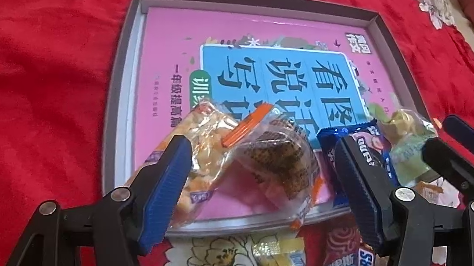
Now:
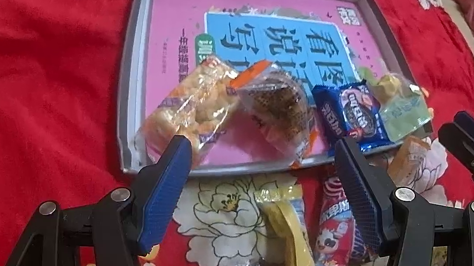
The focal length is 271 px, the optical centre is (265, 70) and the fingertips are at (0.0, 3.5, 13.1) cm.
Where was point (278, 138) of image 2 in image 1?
[278, 193]
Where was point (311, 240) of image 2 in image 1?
out of view
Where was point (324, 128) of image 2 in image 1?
[331, 175]
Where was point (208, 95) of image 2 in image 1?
[201, 148]
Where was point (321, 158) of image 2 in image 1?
[326, 208]
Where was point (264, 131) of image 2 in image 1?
[264, 186]
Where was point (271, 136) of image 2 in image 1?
[271, 191]
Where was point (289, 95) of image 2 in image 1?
[291, 151]
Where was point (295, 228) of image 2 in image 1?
out of view
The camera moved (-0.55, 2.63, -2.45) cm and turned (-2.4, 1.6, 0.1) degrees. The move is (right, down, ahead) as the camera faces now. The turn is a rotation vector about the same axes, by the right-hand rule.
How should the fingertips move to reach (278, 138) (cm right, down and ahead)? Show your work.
Same point in image 1: (278, 193)
Lens distortion: too large to triangulate
Estimated depth: about 19.5 cm
Right of the camera = (x - centre x) * depth / focal length = (278 - 265) * 19.5 / 271 = 0.9 cm
Down from the camera = (y - centre y) * depth / focal length = (138 - 70) * 19.5 / 271 = 4.9 cm
From the fingertips = (right, down, depth) - fingertips = (0.9, 4.9, 19.5) - (0.0, 3.5, 13.1) = (0.9, 1.4, 6.4) cm
Between the fingers? no
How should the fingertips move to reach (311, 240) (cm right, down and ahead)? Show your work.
Same point in image 1: out of view, so can't triangulate
Estimated depth: about 18.8 cm
Right of the camera: about 3.7 cm
Down from the camera: about 13.9 cm
From the fingertips = (right, down, depth) - fingertips = (3.7, 13.9, 18.8) - (0.0, 3.5, 13.1) = (3.7, 10.4, 5.7) cm
Between the fingers? no
